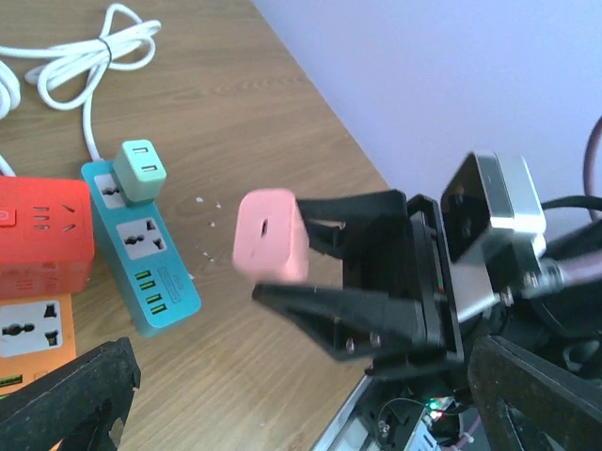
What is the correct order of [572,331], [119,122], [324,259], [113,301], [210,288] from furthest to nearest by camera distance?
1. [324,259]
2. [119,122]
3. [210,288]
4. [113,301]
5. [572,331]

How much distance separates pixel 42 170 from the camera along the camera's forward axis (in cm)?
32.3

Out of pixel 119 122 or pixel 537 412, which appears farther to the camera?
pixel 119 122

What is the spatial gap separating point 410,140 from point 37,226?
56.9 cm

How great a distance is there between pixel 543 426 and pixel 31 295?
288 millimetres

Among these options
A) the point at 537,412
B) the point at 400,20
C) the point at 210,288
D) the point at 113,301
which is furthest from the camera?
the point at 400,20

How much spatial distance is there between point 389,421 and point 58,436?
401 mm

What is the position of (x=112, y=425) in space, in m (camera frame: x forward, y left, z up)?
(0.085, 0.044, -0.046)

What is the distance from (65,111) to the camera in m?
0.360

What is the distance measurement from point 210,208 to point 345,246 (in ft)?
0.720

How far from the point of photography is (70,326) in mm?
256

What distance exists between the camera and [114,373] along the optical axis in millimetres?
87

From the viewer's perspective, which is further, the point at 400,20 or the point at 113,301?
the point at 400,20

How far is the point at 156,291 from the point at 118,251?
0.045m

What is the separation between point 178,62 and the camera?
1.592ft

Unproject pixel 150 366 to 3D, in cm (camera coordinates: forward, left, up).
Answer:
(30.2, 12.2, -11.3)

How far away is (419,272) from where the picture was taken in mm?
189

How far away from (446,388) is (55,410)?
40.4cm

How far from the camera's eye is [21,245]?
20.8 centimetres

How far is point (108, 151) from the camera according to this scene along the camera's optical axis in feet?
1.207

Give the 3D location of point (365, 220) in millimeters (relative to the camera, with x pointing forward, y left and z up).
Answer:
(204, -36, 5)

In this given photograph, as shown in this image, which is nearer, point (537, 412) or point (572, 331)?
point (537, 412)

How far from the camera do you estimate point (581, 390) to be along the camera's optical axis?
6.2cm
